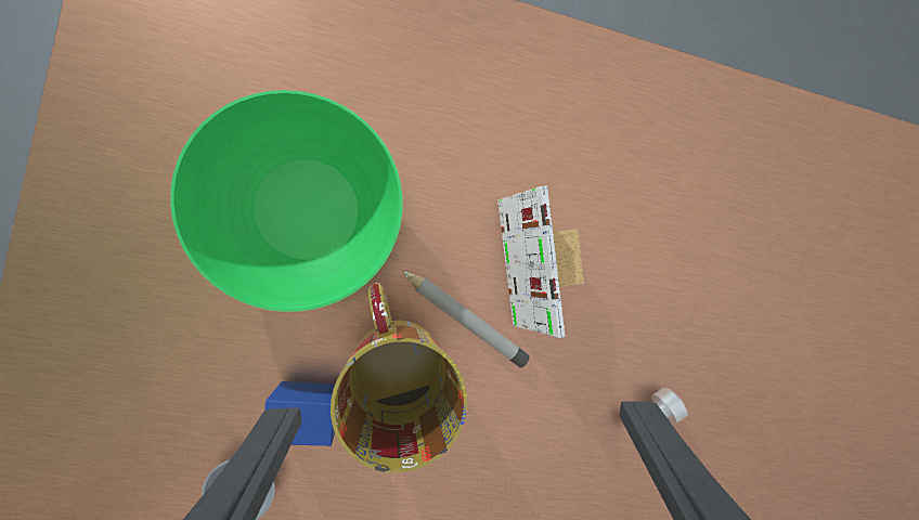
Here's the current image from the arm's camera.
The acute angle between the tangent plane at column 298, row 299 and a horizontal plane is 70°.
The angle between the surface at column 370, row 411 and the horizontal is 87°.
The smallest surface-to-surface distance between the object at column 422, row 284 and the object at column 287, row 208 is 3.7 centimetres.
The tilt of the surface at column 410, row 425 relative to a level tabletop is 87°.
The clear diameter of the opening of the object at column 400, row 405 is 8.1 centimetres.
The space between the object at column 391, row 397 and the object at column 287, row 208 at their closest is 0.3 centimetres.
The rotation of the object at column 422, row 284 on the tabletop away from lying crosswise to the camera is 37°.
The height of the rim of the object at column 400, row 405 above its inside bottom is 10.0 centimetres.
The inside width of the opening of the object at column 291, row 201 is 15.0 centimetres.
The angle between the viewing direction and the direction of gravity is 9°.
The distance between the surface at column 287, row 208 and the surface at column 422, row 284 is 12.7 centimetres.
